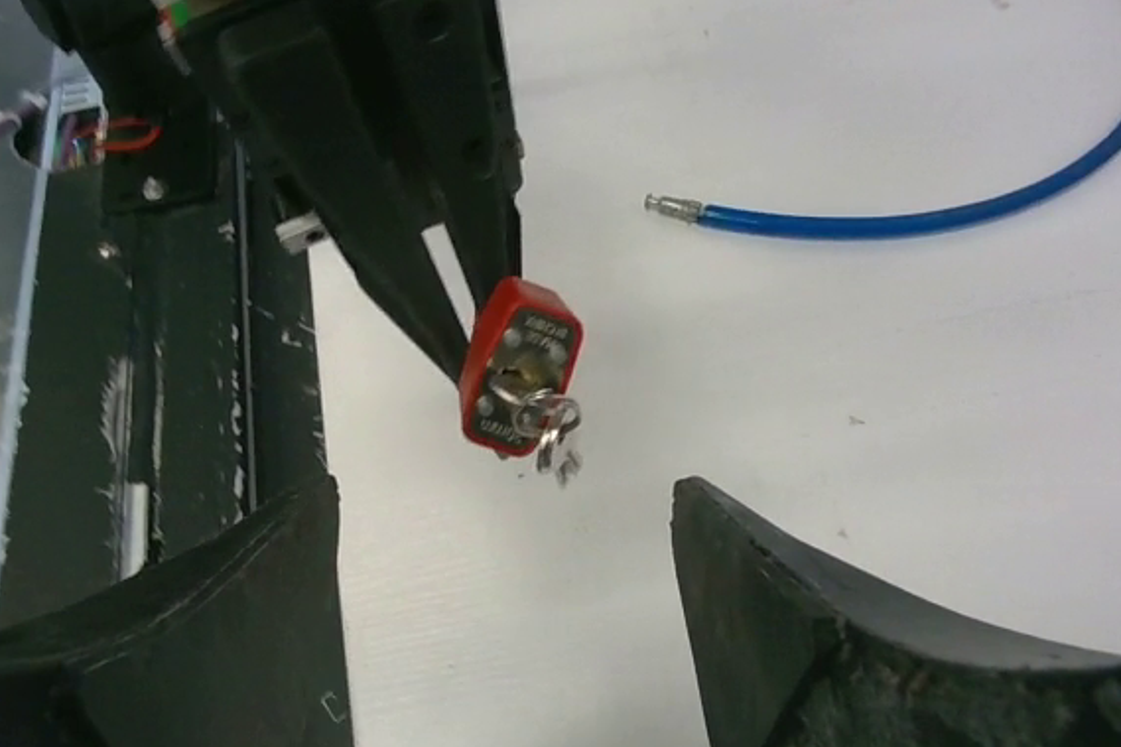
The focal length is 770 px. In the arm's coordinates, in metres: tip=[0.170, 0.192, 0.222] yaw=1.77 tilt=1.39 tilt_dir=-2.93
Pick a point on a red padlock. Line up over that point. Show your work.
Red padlock: at (527, 336)
Where the gripper would land: (531, 683)
Error right in the picture ≈ 0.005 m
Error up in the picture ≈ 0.033 m
Picture right, in the arm's axes = (cos(yaw), sin(yaw)) = (cos(1.77), sin(1.77)) = (-0.198, 0.980)
Picture up, in the arm's axes = (-sin(yaw), cos(yaw)) = (-0.980, -0.198)
Move = error right × picture right + error up × picture up = 0.005 × (-0.198, 0.980) + 0.033 × (-0.980, -0.198) = (-0.033, -0.002) m
Target = tip + move = (0.170, 0.192) + (-0.033, -0.002) = (0.137, 0.190) m
Distance to move = √((-0.033)² + (-0.002)²) = 0.033 m
Lined up already (within 0.02 m)? 0.033 ≥ 0.02, so no
